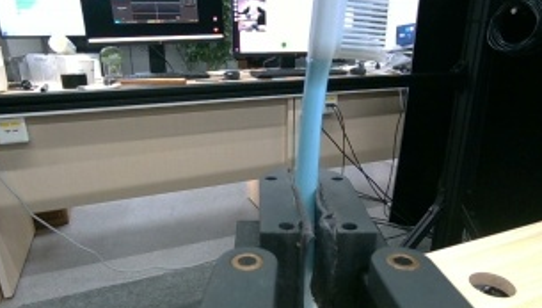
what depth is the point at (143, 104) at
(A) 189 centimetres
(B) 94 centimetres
B
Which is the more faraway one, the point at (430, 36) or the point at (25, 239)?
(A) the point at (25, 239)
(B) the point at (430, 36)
A
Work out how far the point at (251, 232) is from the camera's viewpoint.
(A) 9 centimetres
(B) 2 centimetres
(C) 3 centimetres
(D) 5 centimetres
A
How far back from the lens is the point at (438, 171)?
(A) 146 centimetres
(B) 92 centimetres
A
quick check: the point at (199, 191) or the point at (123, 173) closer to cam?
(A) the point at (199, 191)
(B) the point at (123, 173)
B
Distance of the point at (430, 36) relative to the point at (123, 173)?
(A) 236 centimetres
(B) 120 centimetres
B
